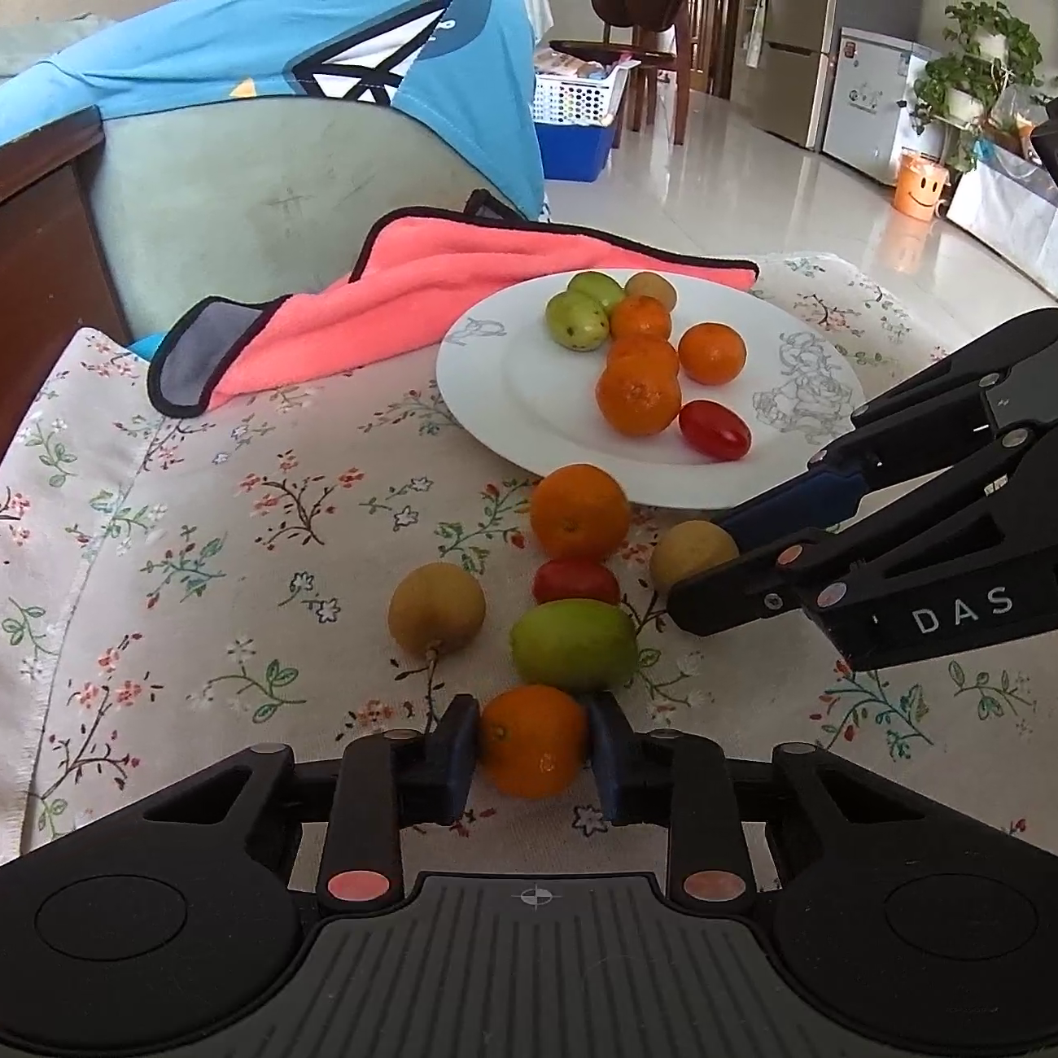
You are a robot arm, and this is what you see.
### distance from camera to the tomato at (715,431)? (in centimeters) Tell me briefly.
The depth of the tomato at (715,431) is 22.7 centimeters.

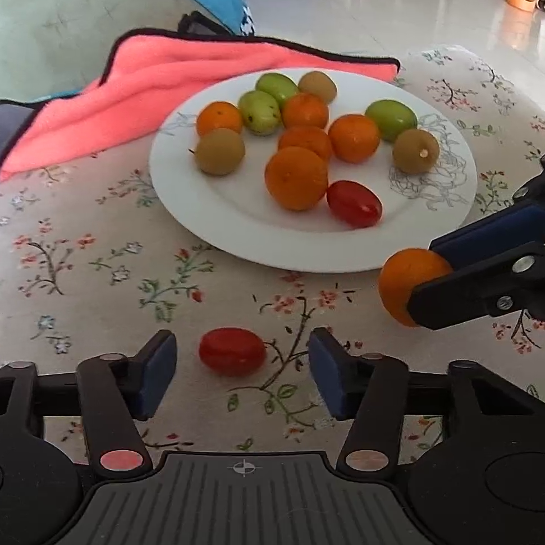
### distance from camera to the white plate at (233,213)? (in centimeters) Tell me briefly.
The depth of the white plate at (233,213) is 22.1 centimeters.

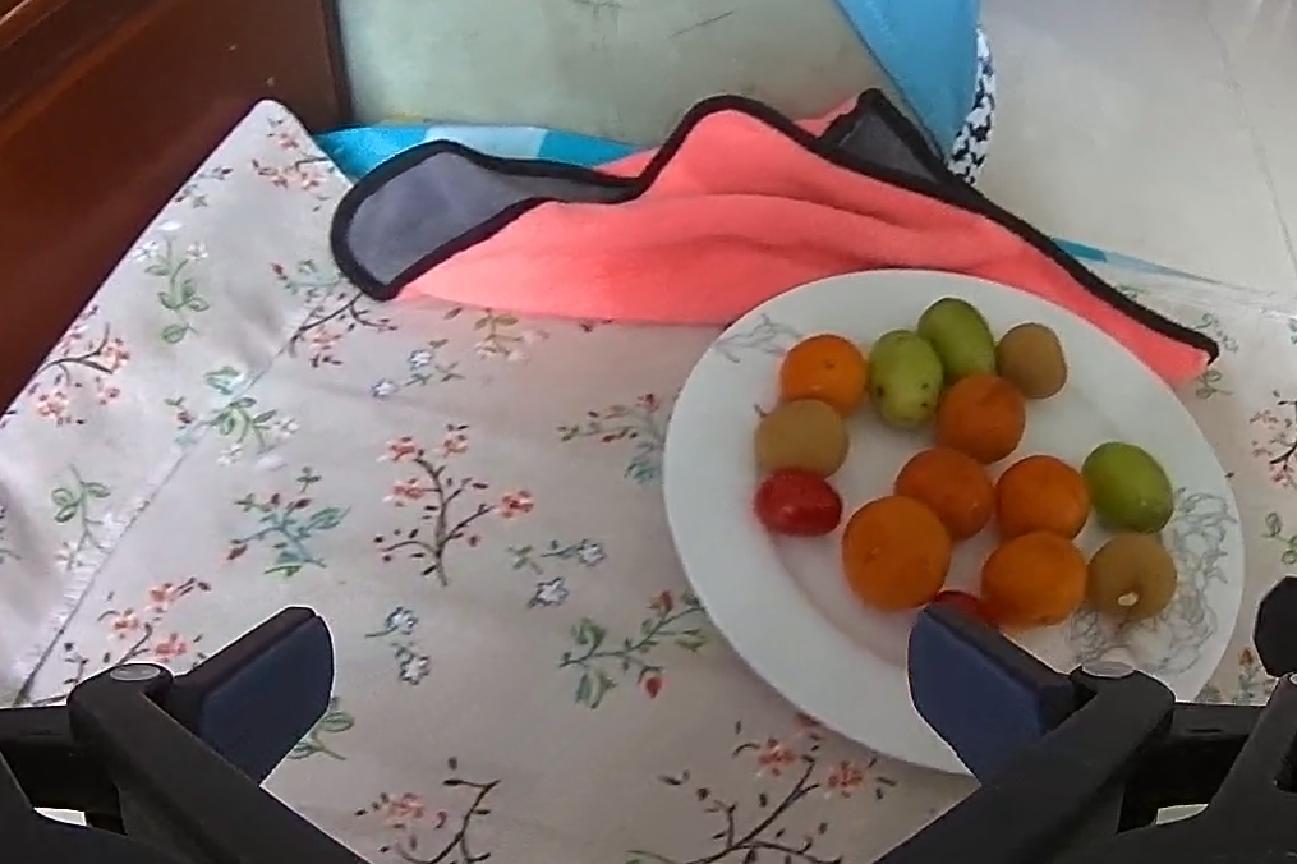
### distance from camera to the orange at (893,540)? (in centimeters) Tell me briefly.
The depth of the orange at (893,540) is 26.5 centimeters.

